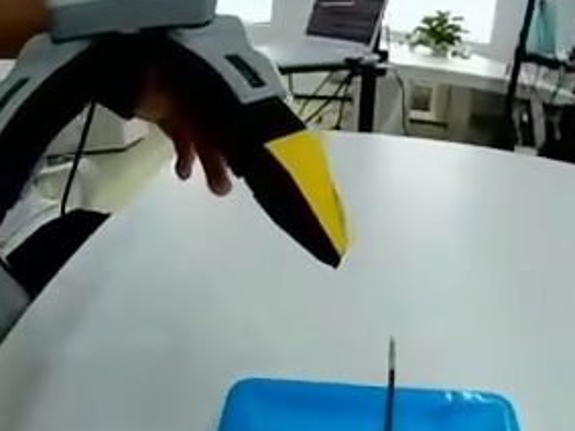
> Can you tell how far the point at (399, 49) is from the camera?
About 116.9in.
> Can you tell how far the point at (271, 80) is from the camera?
About 6.7in.
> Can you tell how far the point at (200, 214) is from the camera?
About 17.4in.
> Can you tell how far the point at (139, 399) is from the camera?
About 9.0in.
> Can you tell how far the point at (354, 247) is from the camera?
About 14.8in.
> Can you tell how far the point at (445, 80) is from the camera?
About 78.3in.
